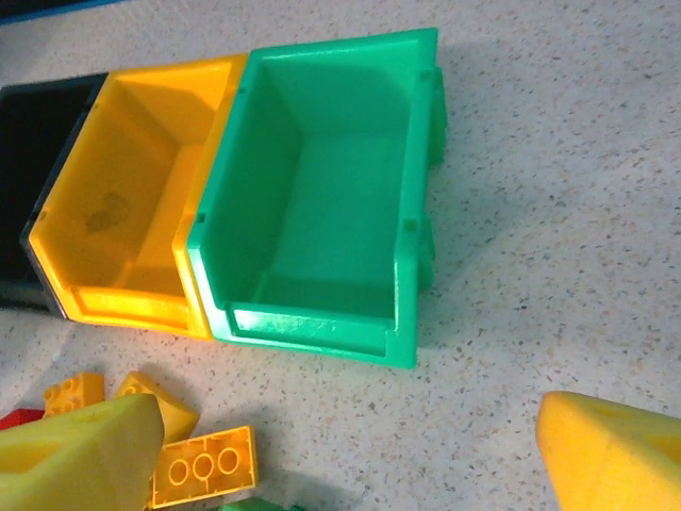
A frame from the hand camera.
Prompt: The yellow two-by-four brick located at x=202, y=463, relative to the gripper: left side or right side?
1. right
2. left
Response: 2

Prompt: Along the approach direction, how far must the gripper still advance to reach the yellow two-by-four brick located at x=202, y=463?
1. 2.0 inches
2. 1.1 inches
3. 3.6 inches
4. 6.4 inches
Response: 3

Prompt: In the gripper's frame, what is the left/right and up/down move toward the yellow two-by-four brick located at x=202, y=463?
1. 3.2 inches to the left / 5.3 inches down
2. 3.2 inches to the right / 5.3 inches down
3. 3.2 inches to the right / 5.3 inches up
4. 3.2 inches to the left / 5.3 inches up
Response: 1

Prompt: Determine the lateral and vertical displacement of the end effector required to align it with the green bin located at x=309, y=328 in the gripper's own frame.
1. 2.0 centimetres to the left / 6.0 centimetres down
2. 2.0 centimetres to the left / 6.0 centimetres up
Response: 1

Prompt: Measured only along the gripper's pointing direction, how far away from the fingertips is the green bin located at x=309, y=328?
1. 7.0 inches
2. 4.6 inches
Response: 2

